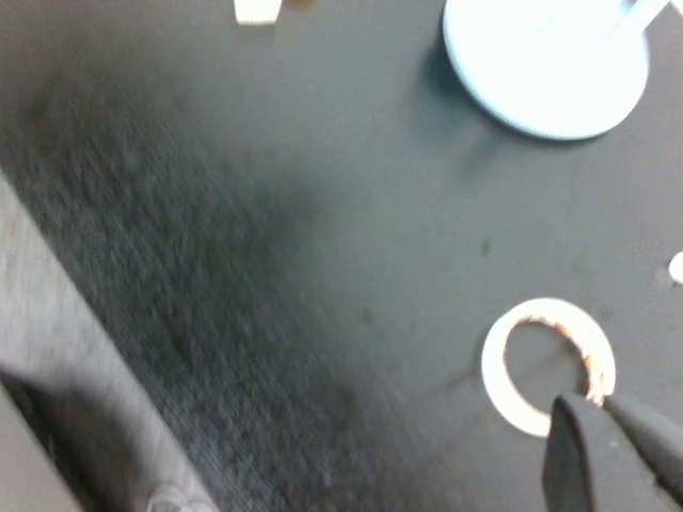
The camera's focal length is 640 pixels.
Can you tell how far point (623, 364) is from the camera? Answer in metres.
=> 0.505 metres.
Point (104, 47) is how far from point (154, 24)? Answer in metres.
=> 0.044 metres.
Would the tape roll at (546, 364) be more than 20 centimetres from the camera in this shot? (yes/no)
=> Yes.
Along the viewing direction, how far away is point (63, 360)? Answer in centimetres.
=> 105.4 centimetres.
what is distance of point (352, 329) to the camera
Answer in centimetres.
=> 46.7 centimetres.
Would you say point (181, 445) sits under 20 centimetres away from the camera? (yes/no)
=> No.
